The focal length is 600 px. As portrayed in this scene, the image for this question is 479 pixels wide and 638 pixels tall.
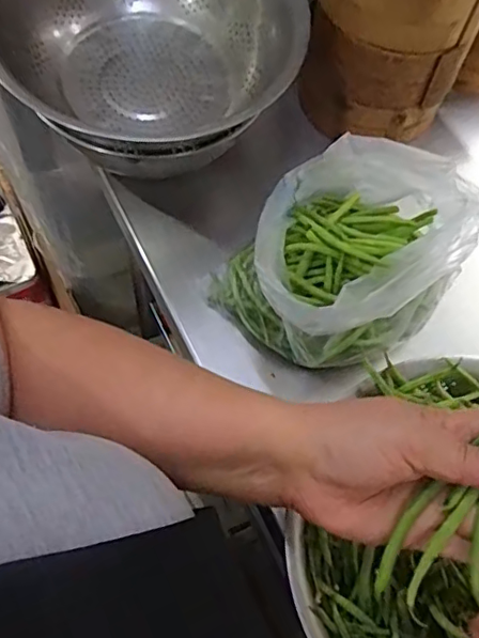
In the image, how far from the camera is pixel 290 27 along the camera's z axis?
0.51 meters

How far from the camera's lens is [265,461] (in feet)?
1.02

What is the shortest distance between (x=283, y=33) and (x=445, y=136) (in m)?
0.21

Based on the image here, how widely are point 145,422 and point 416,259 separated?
22.4 cm

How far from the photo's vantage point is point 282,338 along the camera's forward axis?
0.48m

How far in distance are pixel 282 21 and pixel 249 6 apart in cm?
4.3

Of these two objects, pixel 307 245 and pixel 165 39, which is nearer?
pixel 307 245

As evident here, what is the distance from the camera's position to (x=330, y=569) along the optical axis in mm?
380

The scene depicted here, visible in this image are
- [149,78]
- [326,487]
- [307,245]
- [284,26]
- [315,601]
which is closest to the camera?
[326,487]

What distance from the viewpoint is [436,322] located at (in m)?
0.54

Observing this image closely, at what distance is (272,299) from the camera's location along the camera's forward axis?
0.42m

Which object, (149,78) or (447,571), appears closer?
(447,571)

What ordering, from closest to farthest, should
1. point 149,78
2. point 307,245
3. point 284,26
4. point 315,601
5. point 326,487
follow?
point 326,487
point 315,601
point 307,245
point 284,26
point 149,78

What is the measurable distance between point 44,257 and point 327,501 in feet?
2.49

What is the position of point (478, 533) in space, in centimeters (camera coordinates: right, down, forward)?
(11.9, 10.7, 29.5)

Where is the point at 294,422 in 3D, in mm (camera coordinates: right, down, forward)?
(29, 55, 314)

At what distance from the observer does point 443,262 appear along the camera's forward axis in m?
0.42

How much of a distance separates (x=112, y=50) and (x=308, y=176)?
0.26 metres

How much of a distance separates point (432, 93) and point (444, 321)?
8.22 inches

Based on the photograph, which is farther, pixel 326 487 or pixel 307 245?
pixel 307 245

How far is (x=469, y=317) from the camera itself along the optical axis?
1.785 feet

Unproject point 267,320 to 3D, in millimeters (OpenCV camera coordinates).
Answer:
(23, 2, 488)

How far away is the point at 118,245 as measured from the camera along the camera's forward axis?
91.1 cm
